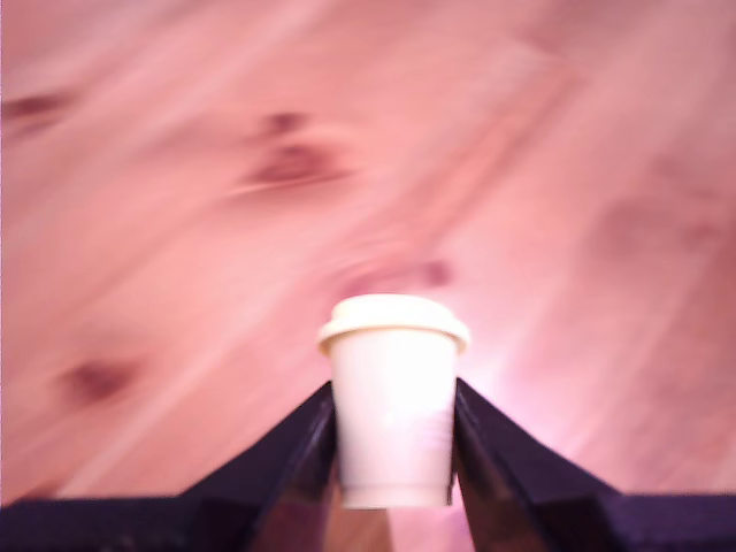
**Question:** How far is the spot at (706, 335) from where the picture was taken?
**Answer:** Maybe 22.5 centimetres.

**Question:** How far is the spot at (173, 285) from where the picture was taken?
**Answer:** Maybe 22.4 centimetres.

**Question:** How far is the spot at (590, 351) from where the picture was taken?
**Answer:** Maybe 22.0 centimetres.

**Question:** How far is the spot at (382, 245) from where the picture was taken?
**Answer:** Maybe 23.6 centimetres.

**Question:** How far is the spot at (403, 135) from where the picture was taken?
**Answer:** Maybe 26.1 centimetres.

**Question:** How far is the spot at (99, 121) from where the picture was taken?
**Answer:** Maybe 25.6 centimetres.

